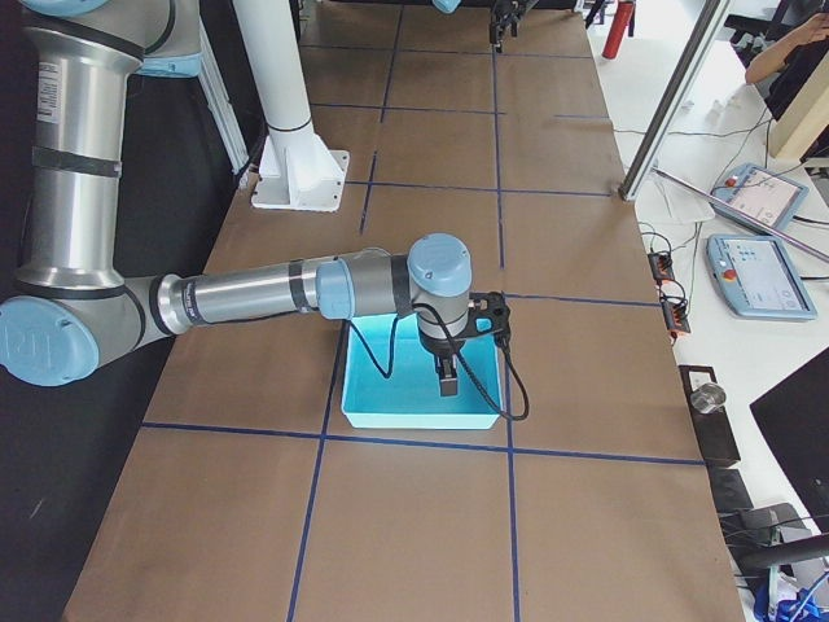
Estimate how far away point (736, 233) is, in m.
1.473
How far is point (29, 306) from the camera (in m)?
0.549
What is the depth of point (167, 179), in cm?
123.6
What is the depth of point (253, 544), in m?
0.906
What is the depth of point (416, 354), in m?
1.127
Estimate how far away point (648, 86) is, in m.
1.974
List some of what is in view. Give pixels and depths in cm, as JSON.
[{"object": "right black braided cable", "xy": [386, 372], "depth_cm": 110.4}, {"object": "white support column", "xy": [297, 170], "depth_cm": 137.1}, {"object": "silver metal cylinder", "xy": [710, 397], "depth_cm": 109.0}, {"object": "grey aluminium frame post", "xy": [707, 21], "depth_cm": 102.9}, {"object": "red fire extinguisher", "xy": [622, 20], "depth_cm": 195.5}, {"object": "black monitor", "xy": [793, 415], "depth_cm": 90.6}]
